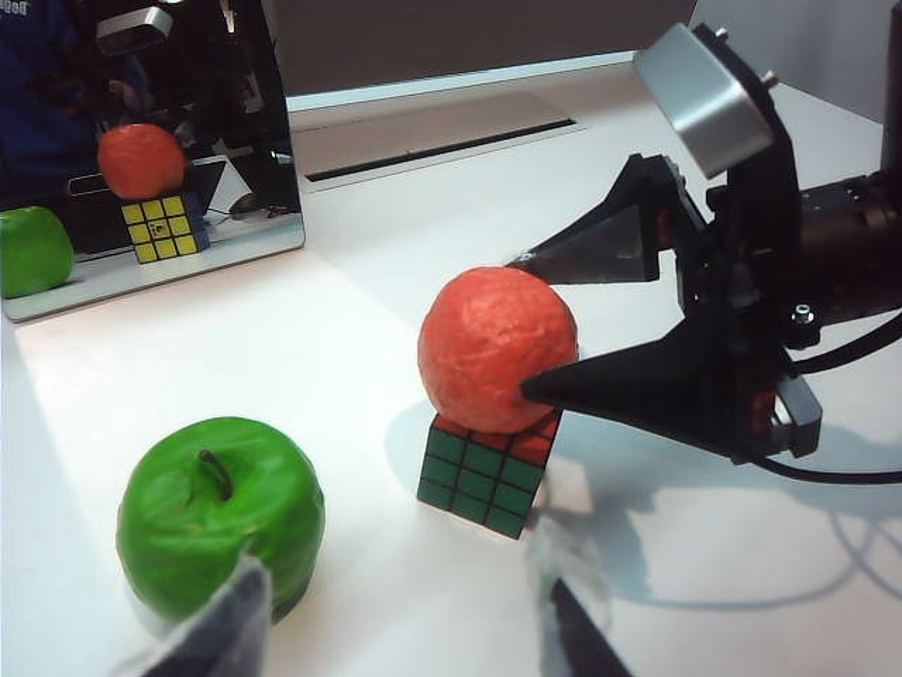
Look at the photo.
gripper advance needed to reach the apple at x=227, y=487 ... 12.6 centimeters
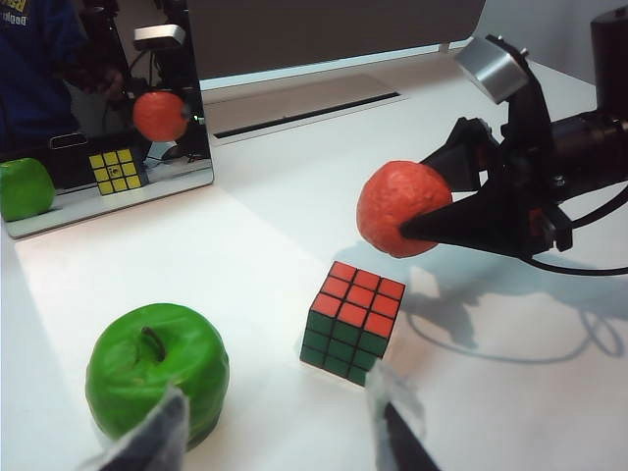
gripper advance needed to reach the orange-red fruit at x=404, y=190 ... 23.0 centimeters
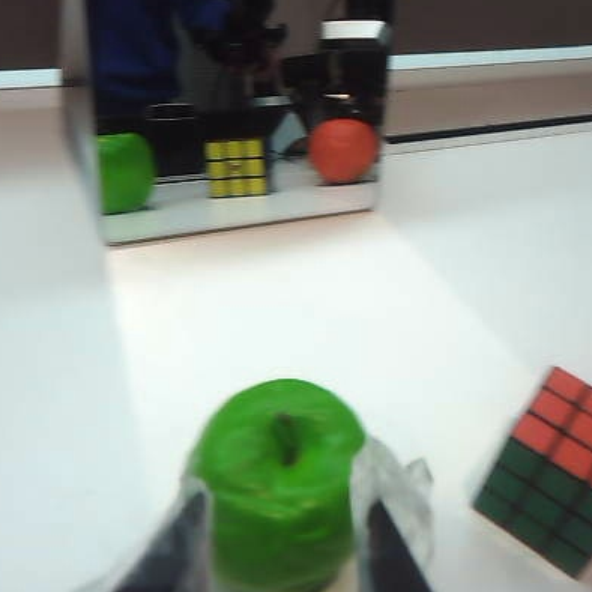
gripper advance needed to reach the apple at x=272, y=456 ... 12.3 centimeters
